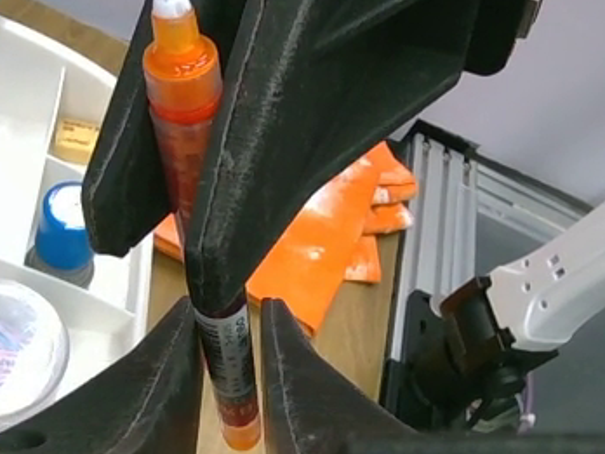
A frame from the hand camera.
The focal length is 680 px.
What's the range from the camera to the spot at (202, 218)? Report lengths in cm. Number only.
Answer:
8.6
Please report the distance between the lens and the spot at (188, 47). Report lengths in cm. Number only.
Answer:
8.0
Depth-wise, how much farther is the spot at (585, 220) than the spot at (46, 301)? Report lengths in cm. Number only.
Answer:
22.6
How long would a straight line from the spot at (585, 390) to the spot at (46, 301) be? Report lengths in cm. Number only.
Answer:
64.2
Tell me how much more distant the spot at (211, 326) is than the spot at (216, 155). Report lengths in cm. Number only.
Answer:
3.3
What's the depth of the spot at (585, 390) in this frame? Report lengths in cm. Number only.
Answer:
74.4
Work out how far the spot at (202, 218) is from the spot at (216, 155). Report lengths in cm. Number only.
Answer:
0.8
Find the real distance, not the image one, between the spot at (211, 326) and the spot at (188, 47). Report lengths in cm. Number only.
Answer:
5.5
